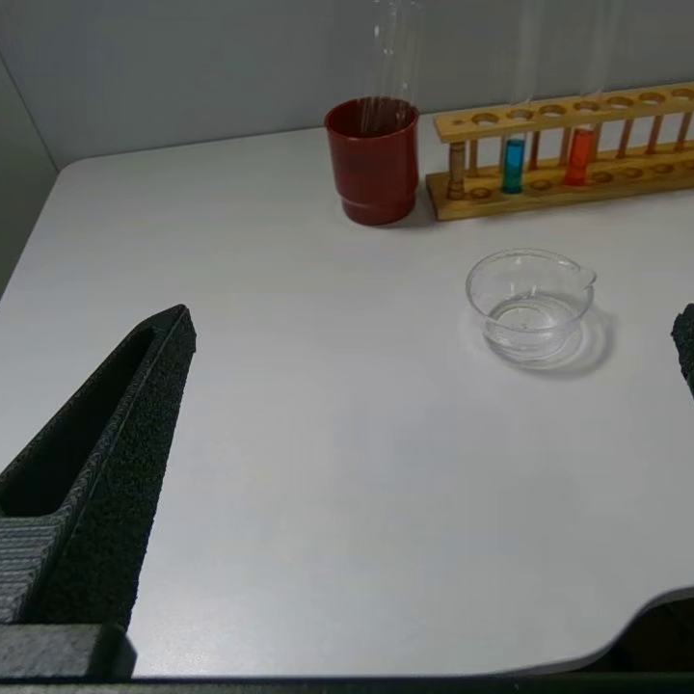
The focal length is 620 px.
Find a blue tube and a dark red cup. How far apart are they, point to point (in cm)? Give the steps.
Blue tube: at (513, 162), depth ≈ 55.0 cm
Dark red cup: at (371, 146), depth ≈ 51.4 cm
Offset in the image plane ≈ 12.5 cm
Depth offset = 55.0 − 51.4 = 3.6 cm
Total distance = √(offset in the image plane² + depth offset²) = √(12.5² + 3.6²) = 13.0 cm
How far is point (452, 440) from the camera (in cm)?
39.8
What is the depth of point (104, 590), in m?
0.081
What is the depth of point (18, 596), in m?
0.065
